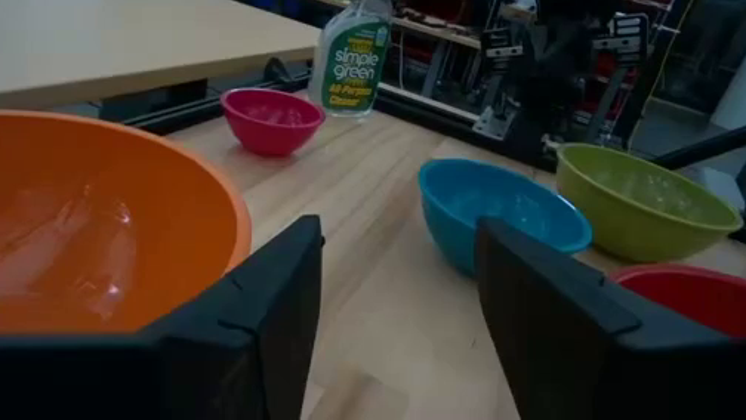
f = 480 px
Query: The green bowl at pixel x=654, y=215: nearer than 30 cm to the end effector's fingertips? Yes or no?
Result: no
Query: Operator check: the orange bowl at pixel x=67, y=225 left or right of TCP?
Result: left
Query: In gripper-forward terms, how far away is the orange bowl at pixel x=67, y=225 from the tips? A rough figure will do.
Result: 16 cm
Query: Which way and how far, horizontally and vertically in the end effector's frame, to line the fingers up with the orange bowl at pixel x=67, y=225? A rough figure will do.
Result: 19 cm to the left, then 8 cm down
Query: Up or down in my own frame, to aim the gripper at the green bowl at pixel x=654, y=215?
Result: down
